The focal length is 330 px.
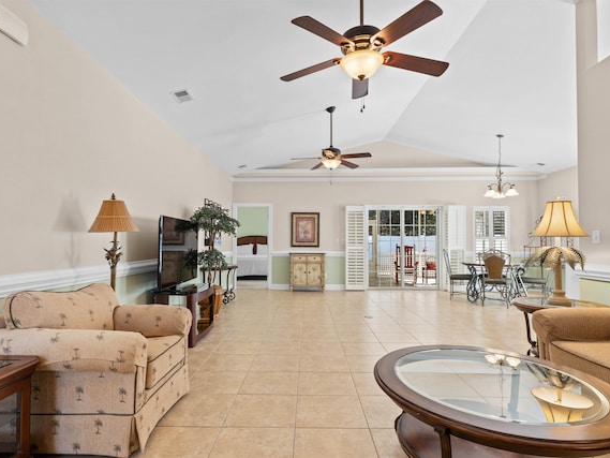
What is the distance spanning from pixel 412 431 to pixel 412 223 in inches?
267

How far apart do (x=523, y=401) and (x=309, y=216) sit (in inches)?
258

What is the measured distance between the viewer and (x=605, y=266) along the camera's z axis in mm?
2989

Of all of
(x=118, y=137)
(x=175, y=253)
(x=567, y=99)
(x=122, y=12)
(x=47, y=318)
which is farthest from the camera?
(x=567, y=99)

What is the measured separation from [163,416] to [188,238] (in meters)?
2.49

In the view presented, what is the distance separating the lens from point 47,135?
2261 millimetres

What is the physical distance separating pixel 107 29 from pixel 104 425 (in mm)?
2685

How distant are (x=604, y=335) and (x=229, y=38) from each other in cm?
366

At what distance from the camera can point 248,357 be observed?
133 inches

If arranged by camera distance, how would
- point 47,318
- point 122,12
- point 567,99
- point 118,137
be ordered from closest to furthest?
point 47,318
point 122,12
point 118,137
point 567,99

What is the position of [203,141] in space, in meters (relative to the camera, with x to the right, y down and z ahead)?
(-1.57, -1.36, 5.11)

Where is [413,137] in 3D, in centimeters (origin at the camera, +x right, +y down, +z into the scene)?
(240, -202, 749)

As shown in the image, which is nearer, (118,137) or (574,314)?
(574,314)

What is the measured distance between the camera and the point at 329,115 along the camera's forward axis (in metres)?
5.42

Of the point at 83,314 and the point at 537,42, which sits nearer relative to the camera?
the point at 83,314

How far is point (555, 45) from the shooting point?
145 inches

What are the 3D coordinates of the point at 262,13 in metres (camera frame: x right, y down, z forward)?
(-0.35, -1.74, 2.69)

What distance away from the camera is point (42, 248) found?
2.22 m

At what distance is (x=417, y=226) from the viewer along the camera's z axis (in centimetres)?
806

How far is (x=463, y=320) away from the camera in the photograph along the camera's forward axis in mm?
5069

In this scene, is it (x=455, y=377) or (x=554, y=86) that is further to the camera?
(x=554, y=86)

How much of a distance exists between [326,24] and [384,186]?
524 cm

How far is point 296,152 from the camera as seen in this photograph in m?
7.26
